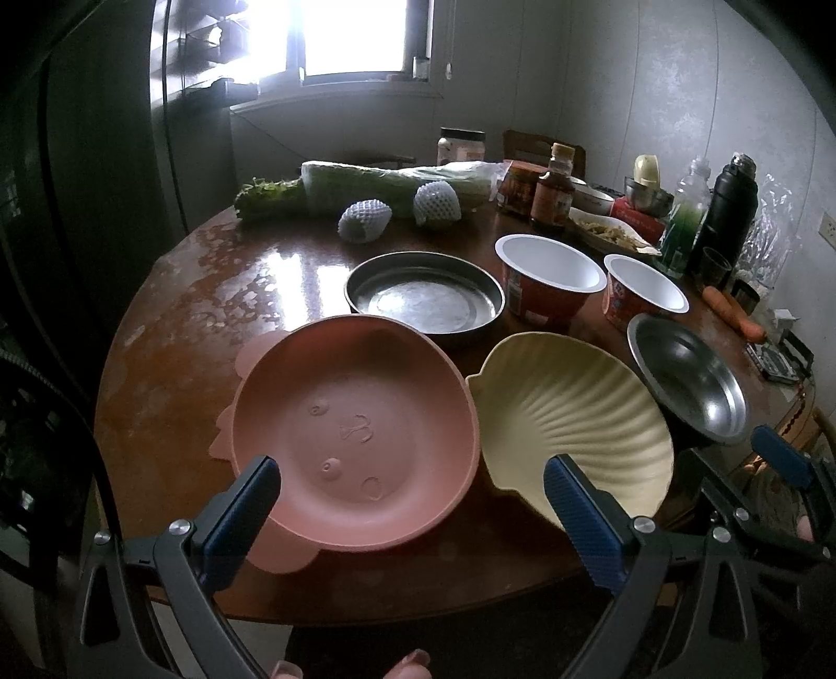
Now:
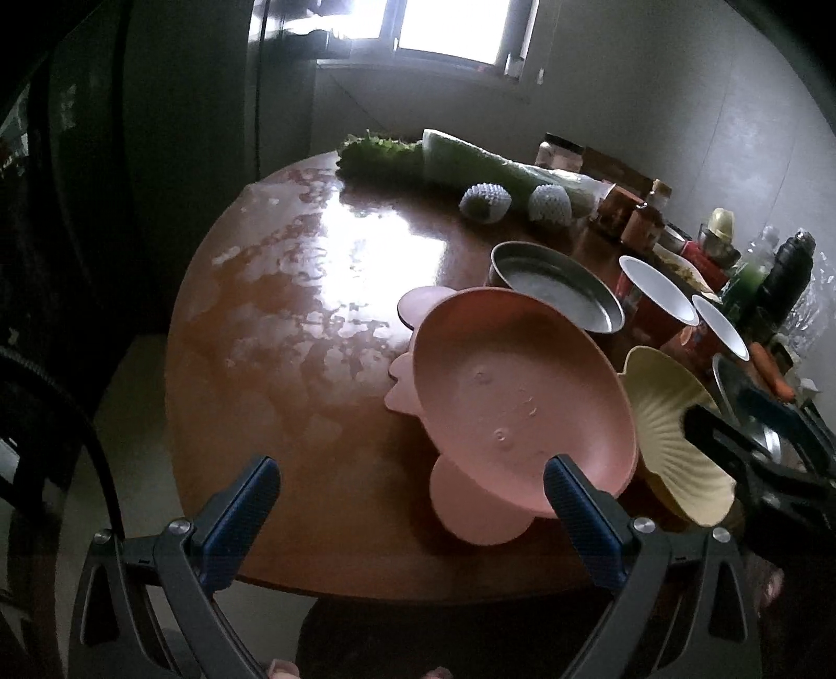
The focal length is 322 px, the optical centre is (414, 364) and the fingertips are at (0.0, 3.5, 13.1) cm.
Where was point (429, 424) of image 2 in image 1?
[239, 466]
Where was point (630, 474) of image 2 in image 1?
[459, 496]
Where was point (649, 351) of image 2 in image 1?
[531, 336]
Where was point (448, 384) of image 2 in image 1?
[283, 423]
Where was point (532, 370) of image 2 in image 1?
[374, 391]
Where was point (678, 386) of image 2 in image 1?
[583, 366]
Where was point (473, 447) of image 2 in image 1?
[298, 481]
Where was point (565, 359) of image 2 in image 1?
[410, 373]
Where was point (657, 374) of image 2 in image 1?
[551, 358]
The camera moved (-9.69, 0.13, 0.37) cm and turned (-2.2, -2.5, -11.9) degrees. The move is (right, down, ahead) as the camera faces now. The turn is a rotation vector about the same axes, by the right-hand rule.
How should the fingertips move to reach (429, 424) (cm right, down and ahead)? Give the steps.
Match in image 1: (239, 466)
Lens distortion: too large to triangulate
Estimated depth ≈ 14.3 cm
Right of the camera = (x - centre x) · depth / focal length = (429 - 414) · 14.3 / 322 = 0.7 cm
Down from the camera = (y - centre y) · depth / focal length = (424 - 364) · 14.3 / 322 = 2.7 cm
Offset = (right, down, depth) - fingertips = (0.7, 2.7, 14.3) - (0.0, 3.5, 13.1) = (0.7, -0.8, 1.2) cm
Between the fingers? maybe
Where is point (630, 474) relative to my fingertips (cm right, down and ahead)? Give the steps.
Match in image 1: (459, 496)
Lens distortion: too large to triangulate
Estimated depth ≈ 13.0 cm
Right of the camera ≈ 11.0 cm
Down from the camera ≈ 5.6 cm
Offset = (right, down, depth) - fingertips = (11.0, 5.6, 13.0) - (0.0, 3.5, 13.1) = (11.0, 2.1, -0.1) cm
Between the fingers? no
